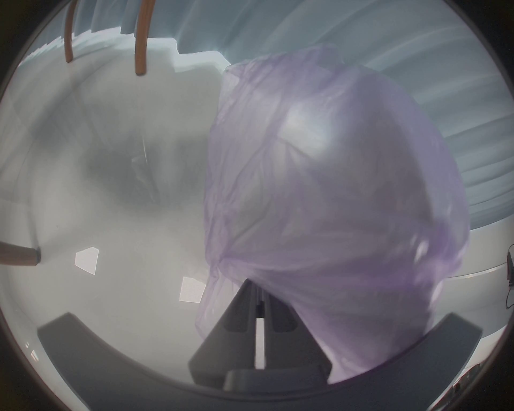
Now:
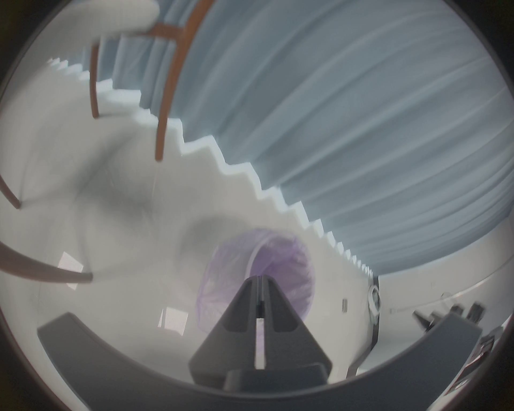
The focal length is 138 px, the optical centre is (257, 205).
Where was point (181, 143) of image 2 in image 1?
[175, 57]
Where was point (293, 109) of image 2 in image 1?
out of view
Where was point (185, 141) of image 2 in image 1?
[180, 53]
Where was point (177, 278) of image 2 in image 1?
[162, 247]
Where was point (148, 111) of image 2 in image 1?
[130, 33]
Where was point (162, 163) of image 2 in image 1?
[145, 76]
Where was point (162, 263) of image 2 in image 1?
[134, 222]
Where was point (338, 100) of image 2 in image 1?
out of view
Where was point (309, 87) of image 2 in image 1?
out of view
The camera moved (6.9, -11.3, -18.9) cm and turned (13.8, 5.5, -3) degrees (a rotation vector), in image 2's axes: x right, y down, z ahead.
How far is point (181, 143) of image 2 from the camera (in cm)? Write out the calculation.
Same point in image 1: (175, 57)
Lens distortion: too large to triangulate
Estimated depth ≈ 48.5 cm
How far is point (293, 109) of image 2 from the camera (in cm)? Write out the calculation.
Same point in image 1: out of view, so can't triangulate
Estimated depth ≈ 37.1 cm
